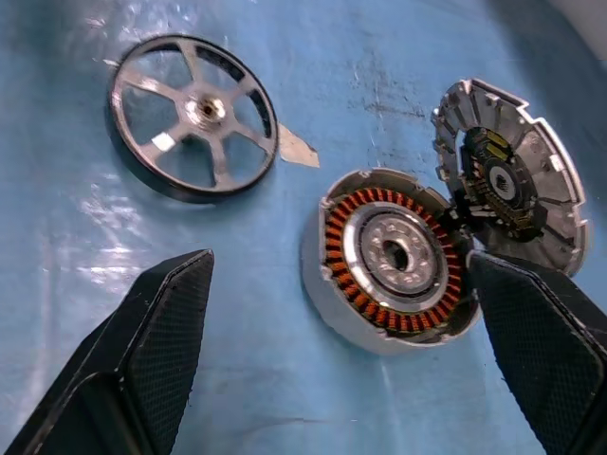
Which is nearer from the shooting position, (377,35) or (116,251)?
(116,251)

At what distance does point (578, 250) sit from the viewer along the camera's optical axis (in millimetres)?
136

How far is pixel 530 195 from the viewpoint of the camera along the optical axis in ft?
0.490

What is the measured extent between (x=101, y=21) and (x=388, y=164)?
0.637ft

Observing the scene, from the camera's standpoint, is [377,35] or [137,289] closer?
[137,289]

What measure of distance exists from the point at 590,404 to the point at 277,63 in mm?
251

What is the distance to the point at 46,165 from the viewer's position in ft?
0.537

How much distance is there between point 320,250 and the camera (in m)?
0.168

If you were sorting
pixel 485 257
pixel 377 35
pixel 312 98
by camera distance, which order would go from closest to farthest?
pixel 485 257
pixel 312 98
pixel 377 35

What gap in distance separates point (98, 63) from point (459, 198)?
0.675 feet

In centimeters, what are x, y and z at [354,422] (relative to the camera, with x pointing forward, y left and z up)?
(16.6, -2.5, -8.6)

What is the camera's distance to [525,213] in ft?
0.511

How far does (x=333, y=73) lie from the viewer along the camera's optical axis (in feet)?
0.906

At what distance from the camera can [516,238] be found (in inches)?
6.66

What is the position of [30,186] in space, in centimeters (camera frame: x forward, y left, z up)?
(15.7, 11.4, 1.8)

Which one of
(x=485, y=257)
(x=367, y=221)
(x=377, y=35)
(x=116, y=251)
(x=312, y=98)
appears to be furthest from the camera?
(x=377, y=35)

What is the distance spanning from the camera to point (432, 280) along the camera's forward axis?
18.2 cm

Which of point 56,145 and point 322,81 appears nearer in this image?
point 56,145

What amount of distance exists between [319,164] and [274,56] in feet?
0.298

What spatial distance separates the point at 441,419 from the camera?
0.183m

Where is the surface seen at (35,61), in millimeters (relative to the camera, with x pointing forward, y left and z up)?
(185, 132, 84)

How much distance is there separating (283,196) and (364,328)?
8.4cm

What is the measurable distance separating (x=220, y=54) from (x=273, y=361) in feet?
0.507
